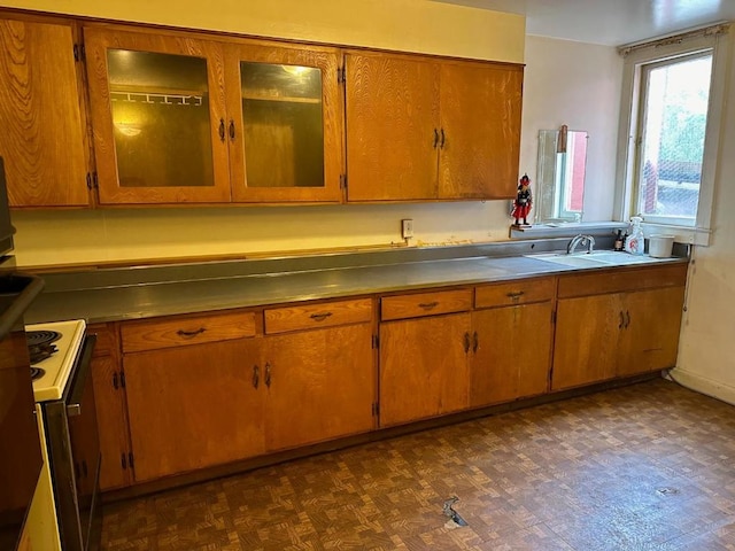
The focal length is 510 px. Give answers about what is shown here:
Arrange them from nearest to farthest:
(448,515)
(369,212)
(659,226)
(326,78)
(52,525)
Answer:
(52,525), (448,515), (326,78), (369,212), (659,226)

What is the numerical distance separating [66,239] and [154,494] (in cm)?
125

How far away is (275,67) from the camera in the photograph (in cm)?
247

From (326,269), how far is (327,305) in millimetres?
475

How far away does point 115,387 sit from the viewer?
6.93 feet

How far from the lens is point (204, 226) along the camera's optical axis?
106 inches

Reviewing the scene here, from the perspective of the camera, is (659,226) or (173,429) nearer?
(173,429)

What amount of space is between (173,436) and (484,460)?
1484 mm

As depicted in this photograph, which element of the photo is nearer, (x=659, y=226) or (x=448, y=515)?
(x=448, y=515)

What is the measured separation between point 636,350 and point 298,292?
7.71 feet

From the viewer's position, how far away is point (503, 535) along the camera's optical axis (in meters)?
2.03

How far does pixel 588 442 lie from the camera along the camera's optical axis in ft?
9.04

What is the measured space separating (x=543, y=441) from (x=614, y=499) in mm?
533

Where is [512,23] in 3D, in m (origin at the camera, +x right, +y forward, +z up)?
(0.87, 3.08, 1.51)

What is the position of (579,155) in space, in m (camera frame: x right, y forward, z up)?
(1.54, 3.73, 0.87)

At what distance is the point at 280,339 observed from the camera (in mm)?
2383

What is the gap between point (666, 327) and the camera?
349 cm

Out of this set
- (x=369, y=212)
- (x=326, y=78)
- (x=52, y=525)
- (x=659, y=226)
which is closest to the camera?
(x=52, y=525)

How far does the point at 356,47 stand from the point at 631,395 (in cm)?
274

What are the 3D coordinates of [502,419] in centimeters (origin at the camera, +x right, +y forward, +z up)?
(79, 303, -85)

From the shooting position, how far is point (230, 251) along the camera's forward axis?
2.76m

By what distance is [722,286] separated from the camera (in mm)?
3275

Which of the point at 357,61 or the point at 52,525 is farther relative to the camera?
the point at 357,61
